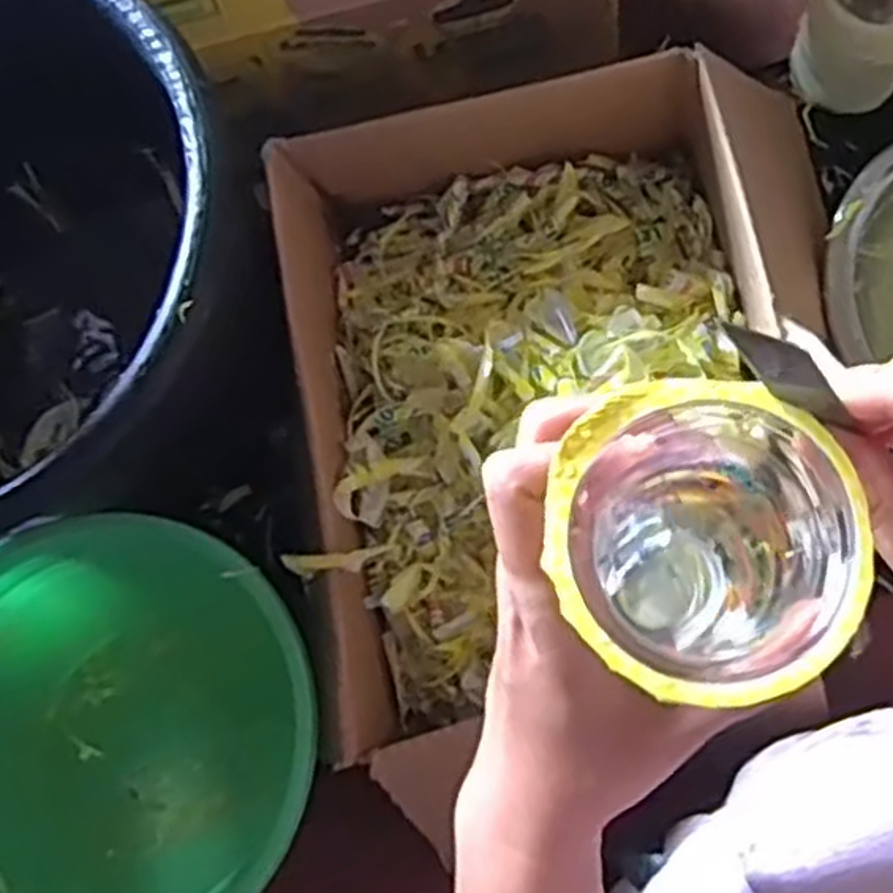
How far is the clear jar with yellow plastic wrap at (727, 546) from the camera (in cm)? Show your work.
Endpoints: (542, 548), (875, 550)
Actual size ≈ 9.2 cm
Size in the image = √((875 − 542)² + (550 − 548)²) = 333 px
Focal length ≈ 1000 px
Depth = focal length × actual size ÷ size in the image = 1000 × 9.2 ÷ 333 = 27.6 cm
